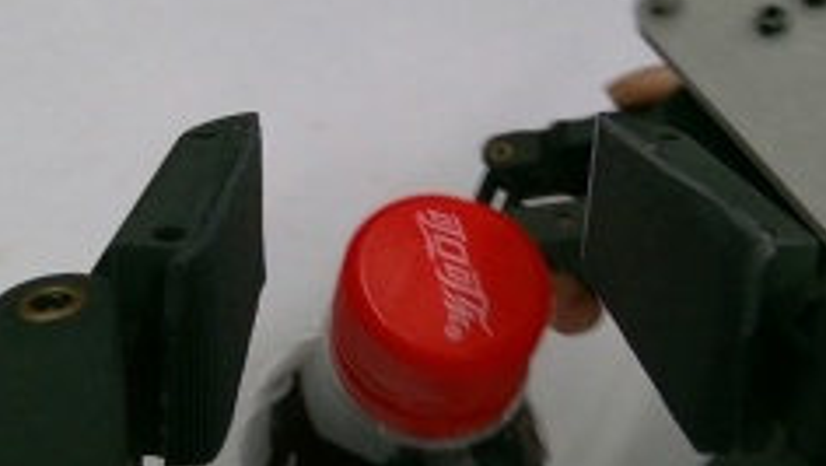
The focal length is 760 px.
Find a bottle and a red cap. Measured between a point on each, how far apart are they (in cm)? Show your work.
Bottle: at (418, 429), depth ≈ 11.9 cm
Red cap: at (442, 282), depth ≈ 11.7 cm
Offset in the image plane ≈ 2.4 cm
Depth offset = 11.9 - 11.7 = 0.2 cm
Distance = √(offset in the image plane² + depth offset²) = √(2.4² + 0.2²) = 2.4 cm
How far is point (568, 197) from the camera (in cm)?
19.1
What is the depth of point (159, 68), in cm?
39.2
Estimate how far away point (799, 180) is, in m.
0.105
